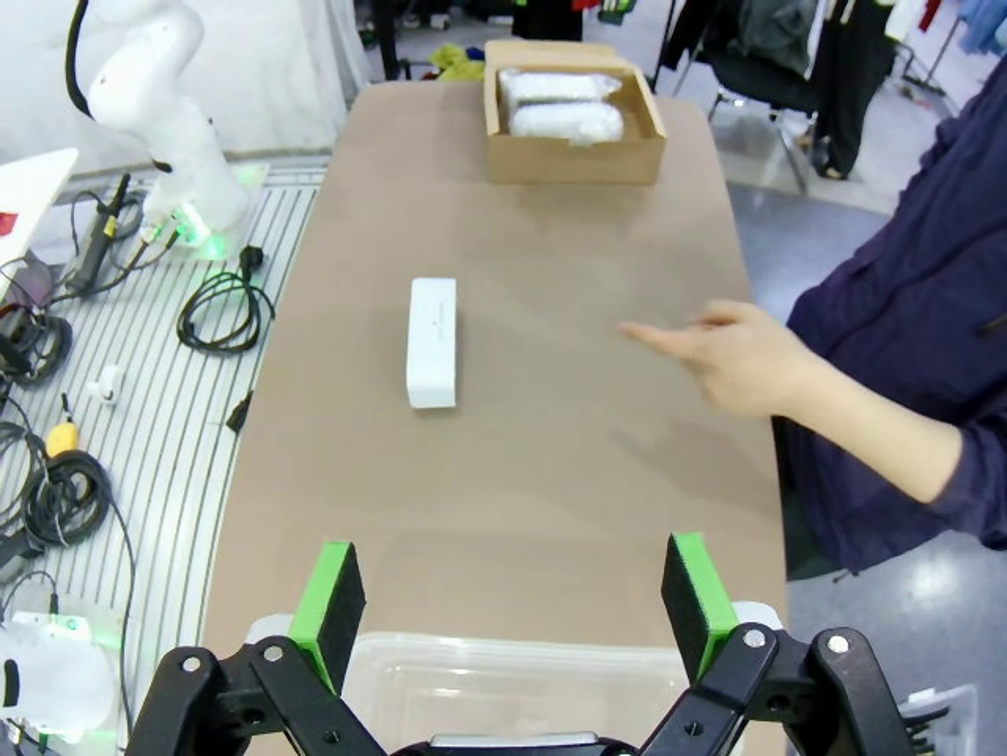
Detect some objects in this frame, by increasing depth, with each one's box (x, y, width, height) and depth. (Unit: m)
- clear plastic container: [343, 633, 345, 120]; 0.484 m
- white rectangular box: [406, 279, 52, 131]; 0.567 m
- coiled black cable: [22, 450, 91, 97]; 0.655 m
- coiled black cable: [0, 421, 46, 111]; 0.712 m
- bubble-wrapped package: [510, 102, 113, 44]; 0.716 m
- open cardboard box: [485, 41, 181, 143]; 0.735 m
- bubble-wrapped package: [499, 69, 123, 44]; 0.761 m
- coiled black cable: [13, 313, 59, 73]; 0.807 m
- coiled black cable: [176, 246, 99, 108]; 0.814 m
- black chair: [651, 0, 167, 192]; 1.782 m
- yellow cloth: [430, 44, 55, 38]; 1.919 m

